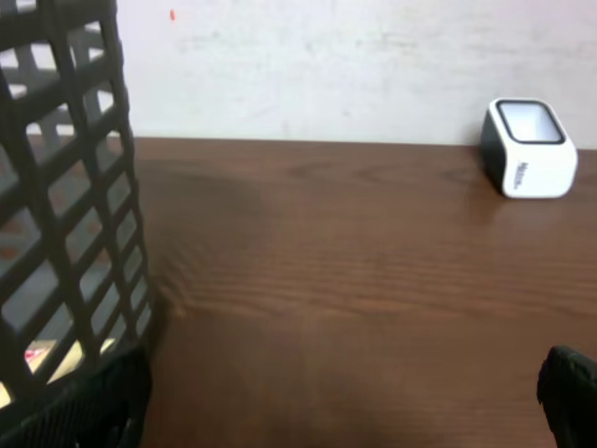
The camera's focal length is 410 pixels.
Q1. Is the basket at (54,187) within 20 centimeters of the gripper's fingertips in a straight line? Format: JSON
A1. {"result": true}

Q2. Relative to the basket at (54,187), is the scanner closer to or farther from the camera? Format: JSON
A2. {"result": "farther"}

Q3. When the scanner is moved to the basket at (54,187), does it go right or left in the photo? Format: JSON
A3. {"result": "left"}

